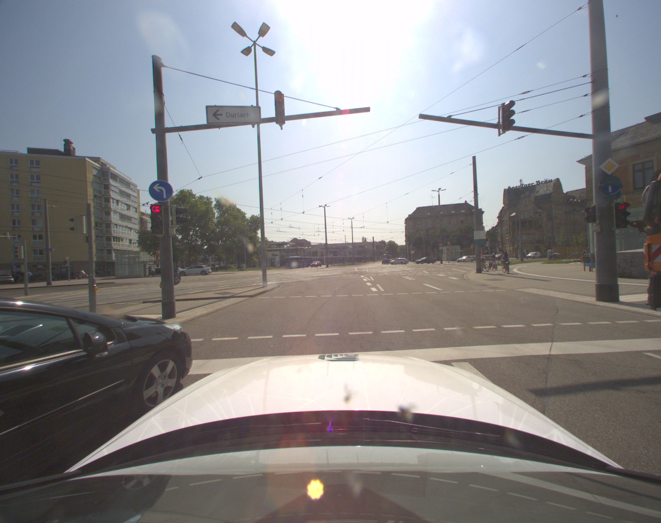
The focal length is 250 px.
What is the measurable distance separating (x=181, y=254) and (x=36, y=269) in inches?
995

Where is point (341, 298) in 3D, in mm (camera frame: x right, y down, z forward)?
(282, 1573, 10266)

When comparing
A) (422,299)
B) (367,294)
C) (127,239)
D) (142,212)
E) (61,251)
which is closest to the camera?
(422,299)

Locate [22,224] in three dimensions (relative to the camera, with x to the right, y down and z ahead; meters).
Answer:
(-56.56, -6.38, 44.68)

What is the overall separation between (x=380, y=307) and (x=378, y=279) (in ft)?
37.3

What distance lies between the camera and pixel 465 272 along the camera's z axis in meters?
23.5

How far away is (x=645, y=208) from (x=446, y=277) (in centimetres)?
1573

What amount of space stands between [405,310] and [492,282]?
10576mm

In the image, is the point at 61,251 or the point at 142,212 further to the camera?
the point at 142,212

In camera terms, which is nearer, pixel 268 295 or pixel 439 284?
pixel 268 295

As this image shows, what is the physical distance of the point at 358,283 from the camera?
16.7 m

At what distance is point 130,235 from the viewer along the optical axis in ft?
195

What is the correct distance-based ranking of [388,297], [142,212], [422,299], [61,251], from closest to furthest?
1. [422,299]
2. [388,297]
3. [61,251]
4. [142,212]

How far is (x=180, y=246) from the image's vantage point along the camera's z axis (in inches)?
2284

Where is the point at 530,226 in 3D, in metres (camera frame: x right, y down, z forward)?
(60.80, -10.26, 76.95)

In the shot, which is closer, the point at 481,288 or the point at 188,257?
the point at 481,288

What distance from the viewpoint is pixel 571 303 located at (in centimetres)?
810

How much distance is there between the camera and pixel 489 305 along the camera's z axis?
26.4 feet

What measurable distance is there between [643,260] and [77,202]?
2747 inches

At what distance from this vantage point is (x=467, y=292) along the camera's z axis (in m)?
11.1

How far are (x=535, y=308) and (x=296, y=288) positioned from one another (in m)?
10.6

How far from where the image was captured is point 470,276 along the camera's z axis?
19780 millimetres

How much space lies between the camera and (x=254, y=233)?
3083 inches
